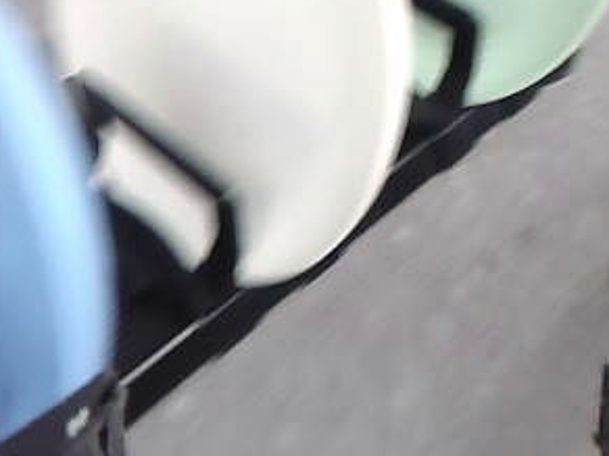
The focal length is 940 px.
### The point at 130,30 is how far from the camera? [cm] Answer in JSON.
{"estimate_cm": 44}

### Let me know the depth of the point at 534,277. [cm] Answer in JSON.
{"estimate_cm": 42}

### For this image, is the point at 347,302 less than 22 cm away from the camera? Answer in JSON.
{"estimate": false}

